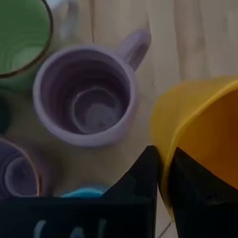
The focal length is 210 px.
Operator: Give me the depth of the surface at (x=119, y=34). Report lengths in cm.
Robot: 35.0 cm
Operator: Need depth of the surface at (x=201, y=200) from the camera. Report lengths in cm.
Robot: 5.7 cm
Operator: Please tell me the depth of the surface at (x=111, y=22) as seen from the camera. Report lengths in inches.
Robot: 13.9 in
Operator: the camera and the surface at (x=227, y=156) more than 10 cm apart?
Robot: yes
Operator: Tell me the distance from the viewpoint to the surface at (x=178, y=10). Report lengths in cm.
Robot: 36.3 cm
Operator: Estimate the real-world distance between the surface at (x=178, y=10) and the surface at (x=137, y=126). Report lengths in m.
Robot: 0.227 m
